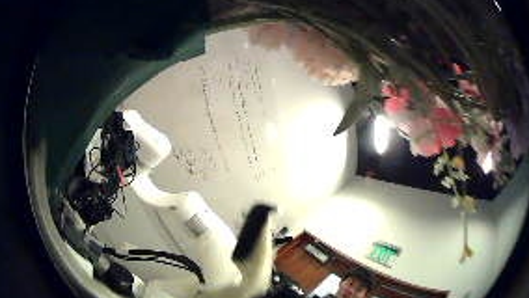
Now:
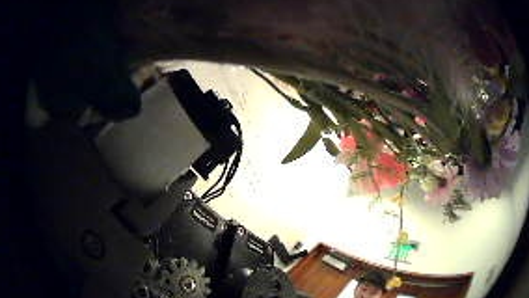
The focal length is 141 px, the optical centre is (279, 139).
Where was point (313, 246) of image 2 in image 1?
[298, 234]
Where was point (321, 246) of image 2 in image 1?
[305, 235]
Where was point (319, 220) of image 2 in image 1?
[307, 209]
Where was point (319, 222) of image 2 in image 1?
[307, 211]
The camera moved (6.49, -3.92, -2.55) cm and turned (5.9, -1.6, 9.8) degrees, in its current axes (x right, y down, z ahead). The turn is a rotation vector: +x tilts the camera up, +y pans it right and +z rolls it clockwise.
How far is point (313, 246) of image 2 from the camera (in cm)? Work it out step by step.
In image 1: (298, 234)
Lens distortion: too large to triangulate
Depth by eye ≈ 132.1 cm
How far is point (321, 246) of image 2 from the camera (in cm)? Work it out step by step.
In image 1: (305, 235)
Lens distortion: too large to triangulate
Depth by eye ≈ 129.9 cm
